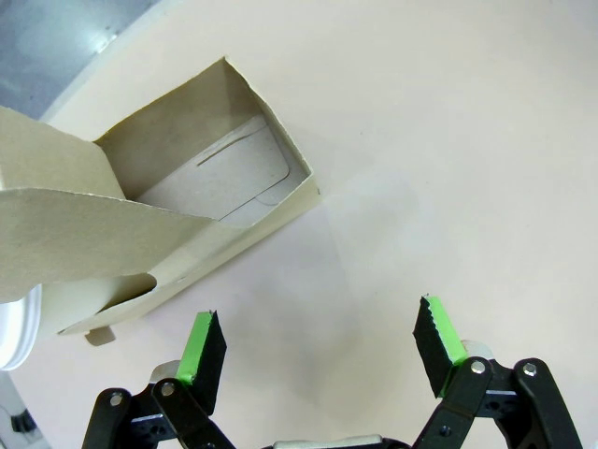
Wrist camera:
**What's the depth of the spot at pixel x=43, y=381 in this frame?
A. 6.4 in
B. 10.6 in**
B

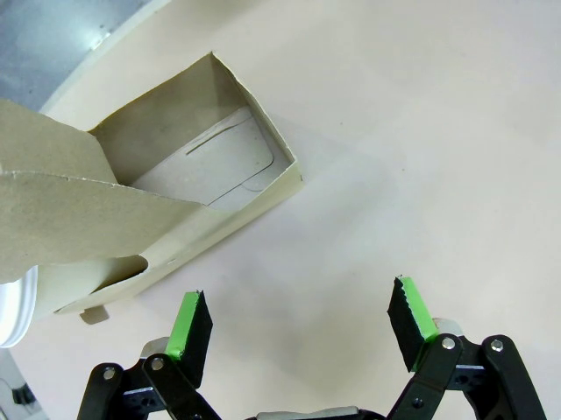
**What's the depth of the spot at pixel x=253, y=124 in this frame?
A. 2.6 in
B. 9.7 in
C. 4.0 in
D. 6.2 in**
B

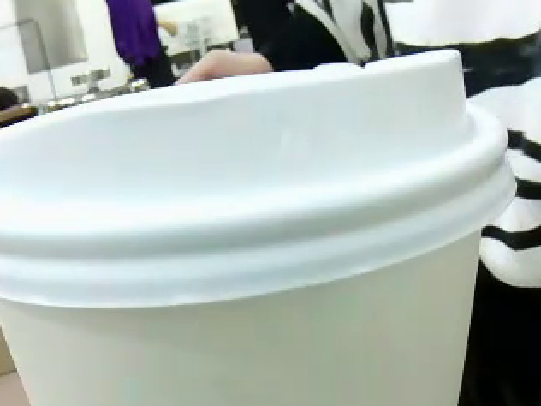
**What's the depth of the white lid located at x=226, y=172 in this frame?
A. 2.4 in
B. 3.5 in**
A

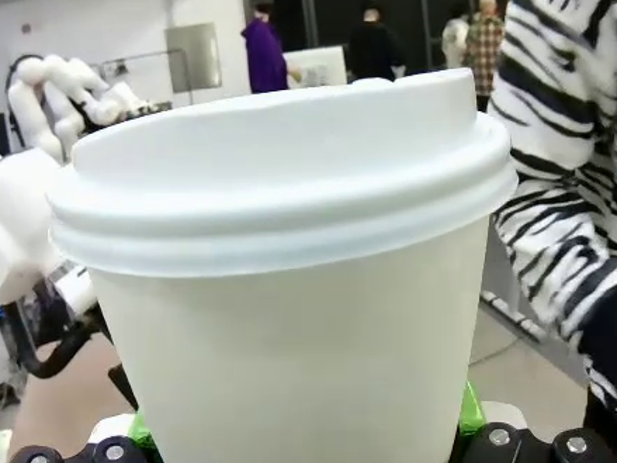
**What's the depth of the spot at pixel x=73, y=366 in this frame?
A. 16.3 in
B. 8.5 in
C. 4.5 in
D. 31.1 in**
D

